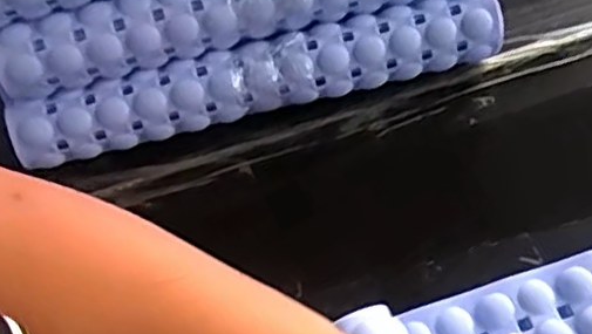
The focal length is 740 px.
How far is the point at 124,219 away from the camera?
1.185ft

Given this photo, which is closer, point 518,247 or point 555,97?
point 518,247

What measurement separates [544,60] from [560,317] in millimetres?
232

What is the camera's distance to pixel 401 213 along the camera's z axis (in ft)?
1.755

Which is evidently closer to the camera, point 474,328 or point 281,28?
point 474,328

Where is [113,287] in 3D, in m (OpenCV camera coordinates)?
(-0.080, 0.053, 0.326)

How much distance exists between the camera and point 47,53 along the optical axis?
0.530 m

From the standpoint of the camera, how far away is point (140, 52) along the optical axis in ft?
1.790

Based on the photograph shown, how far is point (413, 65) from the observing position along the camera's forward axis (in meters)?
0.578

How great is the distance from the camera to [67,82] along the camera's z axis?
1.792ft

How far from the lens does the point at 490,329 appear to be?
1.513ft

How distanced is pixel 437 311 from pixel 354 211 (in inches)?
4.13

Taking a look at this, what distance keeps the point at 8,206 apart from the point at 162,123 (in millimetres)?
233

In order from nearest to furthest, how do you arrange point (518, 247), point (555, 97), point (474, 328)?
point (474, 328) < point (518, 247) < point (555, 97)

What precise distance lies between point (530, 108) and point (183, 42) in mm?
268

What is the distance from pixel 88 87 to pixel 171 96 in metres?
0.061

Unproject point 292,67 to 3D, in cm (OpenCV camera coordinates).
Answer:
(-0.2, -7.2, 55.9)

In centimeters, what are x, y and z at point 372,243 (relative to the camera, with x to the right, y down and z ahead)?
(5.5, 5.5, 52.7)

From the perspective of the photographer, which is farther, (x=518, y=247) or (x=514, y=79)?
(x=514, y=79)

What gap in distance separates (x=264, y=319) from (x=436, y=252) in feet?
0.701

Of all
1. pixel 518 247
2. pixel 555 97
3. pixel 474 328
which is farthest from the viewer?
pixel 555 97

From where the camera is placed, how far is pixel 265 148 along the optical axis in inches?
22.87

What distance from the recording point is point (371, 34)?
562 millimetres
